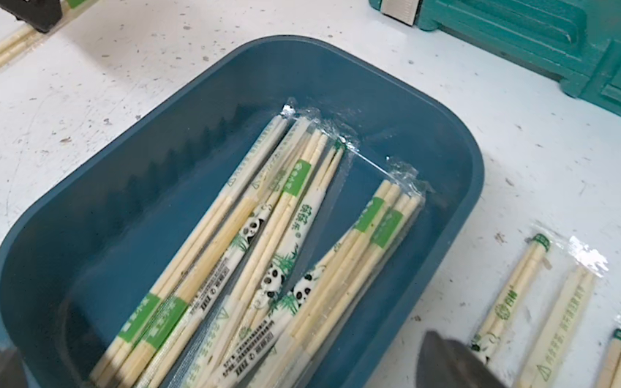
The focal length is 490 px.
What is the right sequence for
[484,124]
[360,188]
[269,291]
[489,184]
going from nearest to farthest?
[269,291] → [360,188] → [489,184] → [484,124]

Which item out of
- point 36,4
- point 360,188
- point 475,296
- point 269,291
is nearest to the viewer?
point 36,4

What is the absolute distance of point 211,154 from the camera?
0.340m

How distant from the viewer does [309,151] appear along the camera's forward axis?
0.354 meters

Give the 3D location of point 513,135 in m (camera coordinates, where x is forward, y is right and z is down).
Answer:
(0.397, 0.144, -0.044)

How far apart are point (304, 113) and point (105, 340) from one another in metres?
0.194

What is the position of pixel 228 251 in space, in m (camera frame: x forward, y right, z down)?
(0.302, -0.051, 0.031)

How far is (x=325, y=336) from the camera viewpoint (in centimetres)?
28.5

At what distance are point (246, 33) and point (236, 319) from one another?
0.251m

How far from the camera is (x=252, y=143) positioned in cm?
35.4

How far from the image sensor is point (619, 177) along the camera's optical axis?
1.264 feet

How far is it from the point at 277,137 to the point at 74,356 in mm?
185

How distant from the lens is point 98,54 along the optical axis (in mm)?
396

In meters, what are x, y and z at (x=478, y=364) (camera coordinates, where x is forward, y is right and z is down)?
(0.101, 0.028, 0.027)

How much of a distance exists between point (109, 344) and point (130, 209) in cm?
7.3

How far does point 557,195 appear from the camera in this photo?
0.370m

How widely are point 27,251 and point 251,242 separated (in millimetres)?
130

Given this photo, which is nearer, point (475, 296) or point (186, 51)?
point (475, 296)

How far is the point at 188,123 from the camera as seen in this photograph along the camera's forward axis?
30.7 cm

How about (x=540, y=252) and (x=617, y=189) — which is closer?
(x=540, y=252)

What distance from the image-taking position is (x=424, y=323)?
1.009 feet

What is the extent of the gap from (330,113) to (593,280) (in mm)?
175
